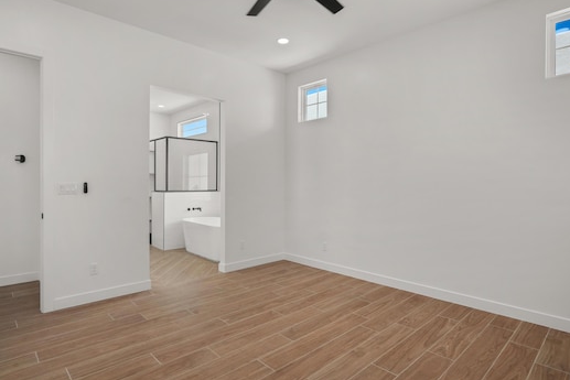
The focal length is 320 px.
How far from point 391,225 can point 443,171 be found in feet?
2.78

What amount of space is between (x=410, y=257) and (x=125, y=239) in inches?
124

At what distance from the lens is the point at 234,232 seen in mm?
4494

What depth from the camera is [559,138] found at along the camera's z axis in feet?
8.92

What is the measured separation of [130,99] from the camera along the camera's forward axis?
348 cm

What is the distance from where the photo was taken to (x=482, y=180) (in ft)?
10.3

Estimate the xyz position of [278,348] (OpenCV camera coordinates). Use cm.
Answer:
(-5, 118, 239)

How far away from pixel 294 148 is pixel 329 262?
1782mm

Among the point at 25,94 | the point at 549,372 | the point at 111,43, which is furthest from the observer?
the point at 25,94

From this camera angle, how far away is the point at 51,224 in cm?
301

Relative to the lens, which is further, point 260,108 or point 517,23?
point 260,108

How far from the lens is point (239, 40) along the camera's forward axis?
3.86 meters

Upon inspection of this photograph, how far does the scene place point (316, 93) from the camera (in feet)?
15.7

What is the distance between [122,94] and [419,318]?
12.2ft

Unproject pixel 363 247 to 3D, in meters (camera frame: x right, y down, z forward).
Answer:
(1.00, 0.73, 4.12)

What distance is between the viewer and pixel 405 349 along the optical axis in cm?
239

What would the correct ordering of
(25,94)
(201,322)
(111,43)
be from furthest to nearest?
(25,94) > (111,43) > (201,322)

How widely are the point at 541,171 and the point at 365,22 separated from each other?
86.9 inches

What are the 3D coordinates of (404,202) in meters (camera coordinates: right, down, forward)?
(1.37, 0.14, 3.72)

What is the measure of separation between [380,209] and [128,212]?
290 centimetres

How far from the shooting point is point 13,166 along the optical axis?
3.90 meters

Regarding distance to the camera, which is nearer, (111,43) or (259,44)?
(111,43)

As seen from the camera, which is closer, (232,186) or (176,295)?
(176,295)
